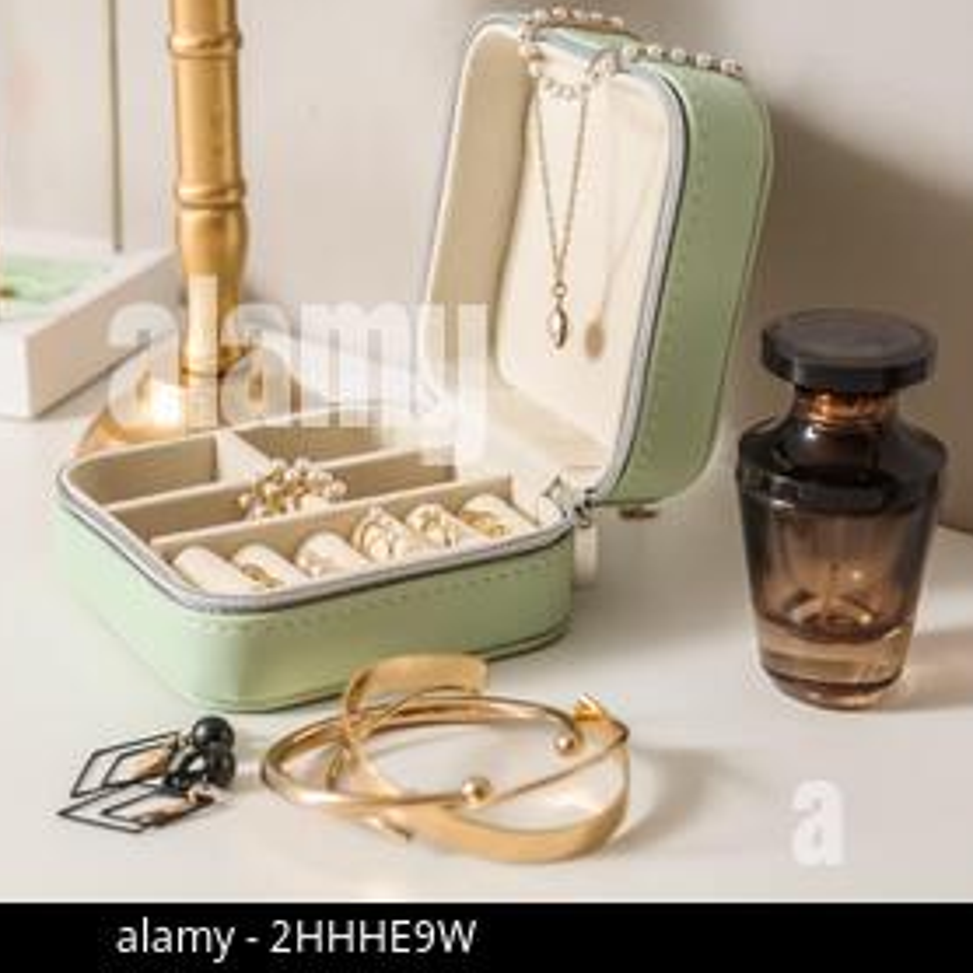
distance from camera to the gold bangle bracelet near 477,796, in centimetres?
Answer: 52.7
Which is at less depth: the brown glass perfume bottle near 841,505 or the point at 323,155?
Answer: brown glass perfume bottle near 841,505
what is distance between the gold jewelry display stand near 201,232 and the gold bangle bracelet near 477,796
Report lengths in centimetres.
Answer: 18.0
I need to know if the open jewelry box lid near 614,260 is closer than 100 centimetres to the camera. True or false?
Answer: true
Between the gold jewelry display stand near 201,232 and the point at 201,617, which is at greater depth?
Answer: gold jewelry display stand near 201,232
